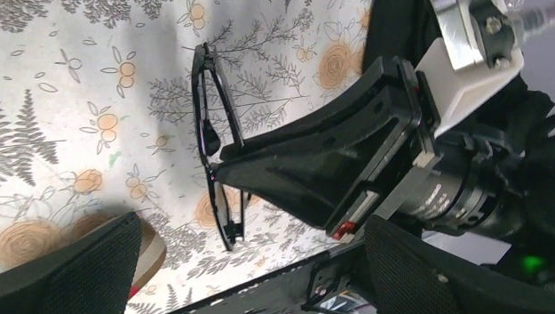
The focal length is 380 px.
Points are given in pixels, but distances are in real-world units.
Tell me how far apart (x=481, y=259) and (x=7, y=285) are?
0.809 metres

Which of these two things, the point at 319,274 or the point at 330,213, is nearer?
the point at 330,213

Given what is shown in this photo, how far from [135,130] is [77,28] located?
7.4cm

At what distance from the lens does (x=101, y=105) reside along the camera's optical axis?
0.240m

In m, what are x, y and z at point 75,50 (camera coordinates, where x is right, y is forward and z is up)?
(-0.118, 0.218, 0.062)

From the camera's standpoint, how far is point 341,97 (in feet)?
0.764

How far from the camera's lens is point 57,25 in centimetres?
20.7

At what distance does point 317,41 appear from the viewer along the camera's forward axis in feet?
1.114

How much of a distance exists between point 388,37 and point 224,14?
19.0 cm

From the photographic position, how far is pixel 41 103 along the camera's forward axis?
0.711 feet

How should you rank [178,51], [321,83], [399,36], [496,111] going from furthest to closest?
[496,111] → [399,36] → [321,83] → [178,51]

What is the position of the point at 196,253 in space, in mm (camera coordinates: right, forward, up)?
(-75, 348, -90)

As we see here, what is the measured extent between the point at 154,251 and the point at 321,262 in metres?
0.275

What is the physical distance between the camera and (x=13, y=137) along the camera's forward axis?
0.214m

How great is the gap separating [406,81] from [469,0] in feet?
0.172

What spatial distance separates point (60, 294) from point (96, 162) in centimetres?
18.5

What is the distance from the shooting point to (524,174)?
0.210m

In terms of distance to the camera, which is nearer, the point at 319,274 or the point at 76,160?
the point at 76,160

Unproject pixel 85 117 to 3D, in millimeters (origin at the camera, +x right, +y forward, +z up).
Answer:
(-122, 237, 25)

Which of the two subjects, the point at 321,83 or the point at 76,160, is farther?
the point at 321,83

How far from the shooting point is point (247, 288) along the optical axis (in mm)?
419

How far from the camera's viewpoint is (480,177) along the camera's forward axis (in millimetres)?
219

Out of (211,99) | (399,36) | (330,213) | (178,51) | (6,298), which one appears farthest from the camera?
(399,36)
